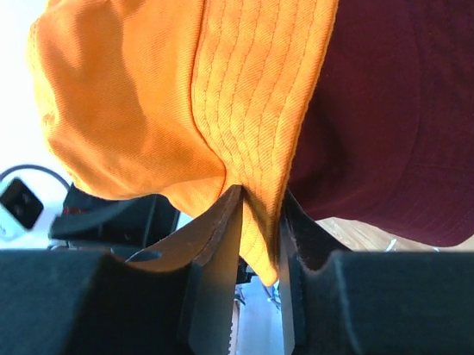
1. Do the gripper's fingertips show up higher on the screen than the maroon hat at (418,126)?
No
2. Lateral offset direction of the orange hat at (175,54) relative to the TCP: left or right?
Left
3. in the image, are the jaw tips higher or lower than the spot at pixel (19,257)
Higher
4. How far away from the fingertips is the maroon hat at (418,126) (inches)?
3.2 in
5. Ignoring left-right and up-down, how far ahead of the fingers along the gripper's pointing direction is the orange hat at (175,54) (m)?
0.032 m
